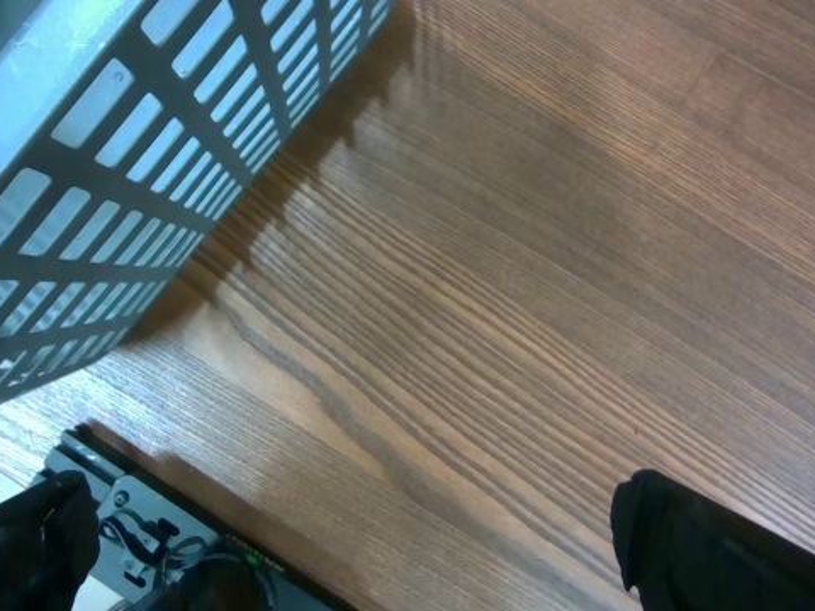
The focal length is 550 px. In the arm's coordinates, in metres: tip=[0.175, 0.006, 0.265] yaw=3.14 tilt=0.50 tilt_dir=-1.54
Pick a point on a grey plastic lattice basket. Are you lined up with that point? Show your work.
Grey plastic lattice basket: pixel (0, 265)
Spot straight below the gripper: (368, 373)
Error right in the image: about -0.105 m
Error up in the image: about 0.048 m
Image right, in the arm's axes = (cos(yaw), sin(yaw)) = (cos(3.14), sin(3.14)) = (-1.000, 0.002)
Image up, in the arm's axes = (-sin(yaw), cos(yaw)) = (-0.002, -1.000)
Move = error right * image right + error up * image up = -0.105 * (-1.000, 0.002) + 0.048 * (-0.002, -1.000) = (0.105, -0.048) m
Target = tip + move = (0.175, 0.006) + (0.105, -0.048) = (0.280, -0.042) m
Distance to move = sqrt(0.105^2 + (-0.048)^2) = 0.115 m
Lined up (within 0.02 m)? 0.115 >= 0.02, so no
